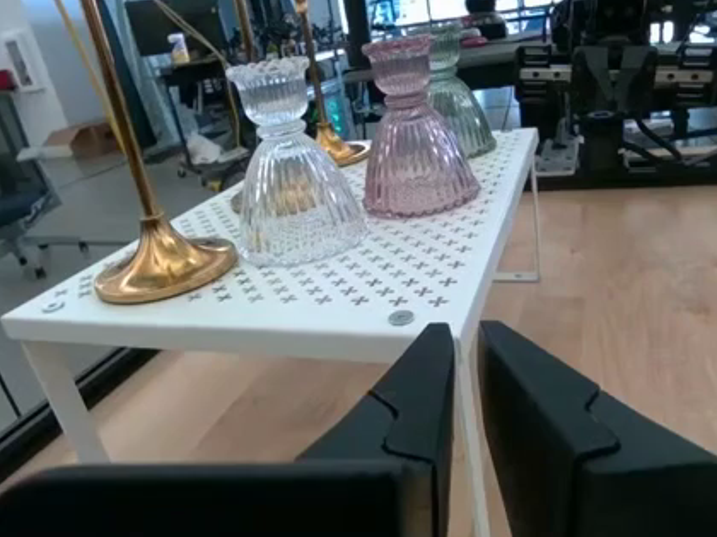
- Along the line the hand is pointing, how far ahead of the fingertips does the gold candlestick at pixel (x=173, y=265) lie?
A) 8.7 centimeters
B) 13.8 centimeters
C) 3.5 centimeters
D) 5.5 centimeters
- B
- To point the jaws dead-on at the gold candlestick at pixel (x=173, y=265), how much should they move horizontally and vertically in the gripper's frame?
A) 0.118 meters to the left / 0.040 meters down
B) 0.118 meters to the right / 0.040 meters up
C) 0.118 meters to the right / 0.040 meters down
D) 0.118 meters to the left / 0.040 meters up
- A
